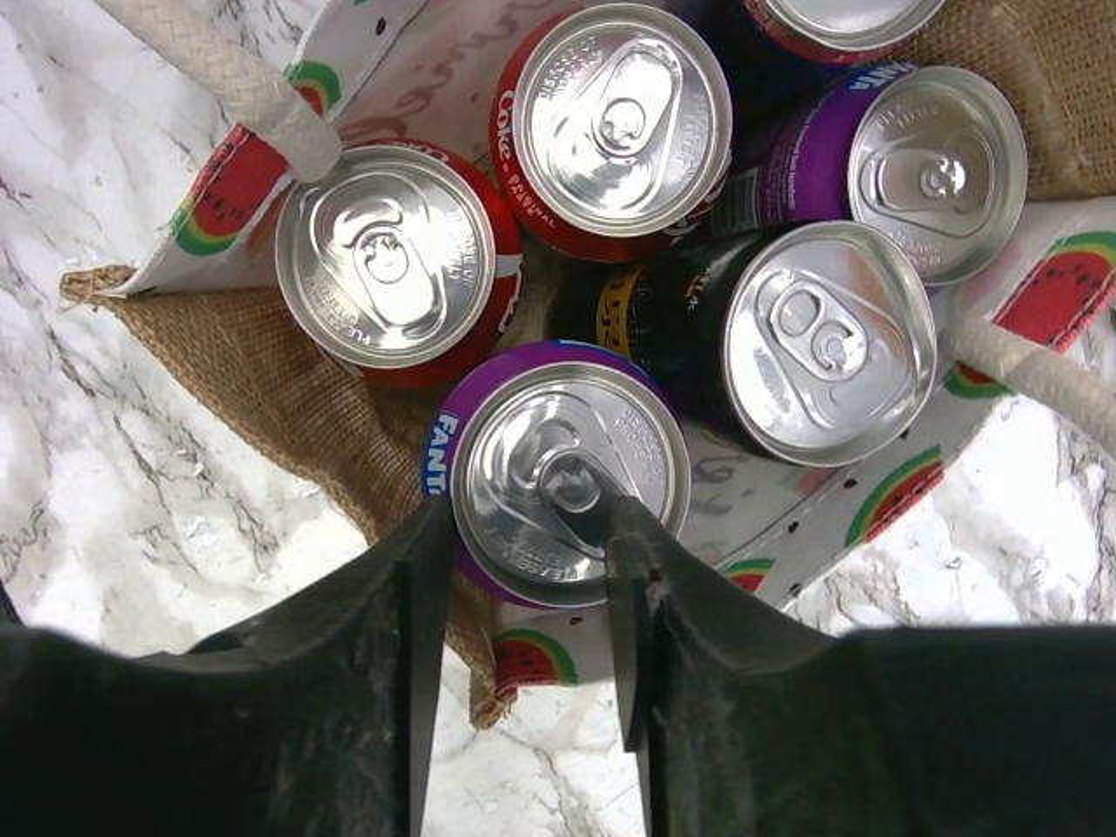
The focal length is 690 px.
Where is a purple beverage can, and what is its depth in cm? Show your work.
Location: (912, 152)
Opposite edges: (753, 134), (1024, 194)
Span in the image = sqrt((1024 - 753)^2 + (194 - 134)^2) = 278 px
Actual span: about 7.0 cm
Distance = focal length * actual span / span in the image = 690 * 7.0 / 278 = 17.4 cm
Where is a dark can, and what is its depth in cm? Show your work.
Location: (789, 340)
Opposite edges: (747, 235), (784, 459)
Span in the image = sqrt((784 - 747)^2 + (459 - 235)^2) = 227 px
Actual span: about 5.0 cm
Distance = focal length * actual span / span in the image = 690 * 5.0 / 227 = 15.2 cm
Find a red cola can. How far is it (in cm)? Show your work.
Location: (396, 248)
Opposite edges: (308, 334), (497, 194)
Span in the image = sqrt((497 - 308)^2 + (334 - 194)^2) = 235 px
Actual span: about 5.8 cm
Distance = focal length * actual span / span in the image = 690 * 5.8 / 235 = 17.0 cm
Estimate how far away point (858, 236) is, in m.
0.145
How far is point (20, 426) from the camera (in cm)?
28.1
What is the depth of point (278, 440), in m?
0.152
